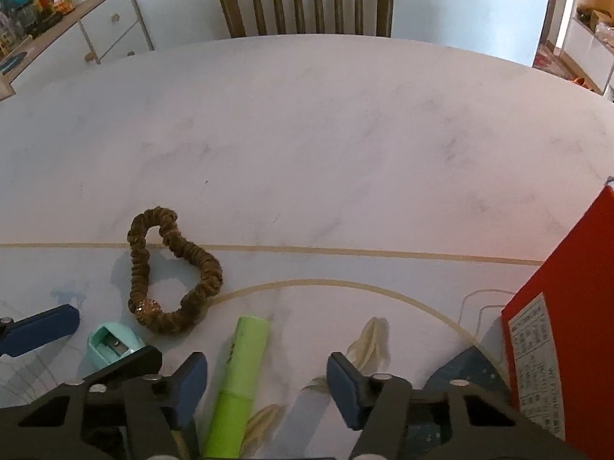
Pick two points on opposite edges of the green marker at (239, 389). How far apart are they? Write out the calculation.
Physical size ≈ 1.6 cm
Edges: (221, 385), (254, 393)
Size in pixels = √((254 − 221)² + (393 − 385)²) = 34 px
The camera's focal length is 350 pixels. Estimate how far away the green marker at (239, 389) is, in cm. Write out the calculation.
Distance = focal length × physical size / size in pixels = 350 × 1.6 / 34 = 16.5 cm
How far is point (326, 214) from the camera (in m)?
0.217
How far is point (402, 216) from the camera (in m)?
0.209
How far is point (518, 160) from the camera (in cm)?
22.0
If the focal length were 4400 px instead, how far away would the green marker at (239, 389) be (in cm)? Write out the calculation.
Distance = focal length × physical size / size in pixels = 4400 × 1.6 / 34 = 207.1 cm
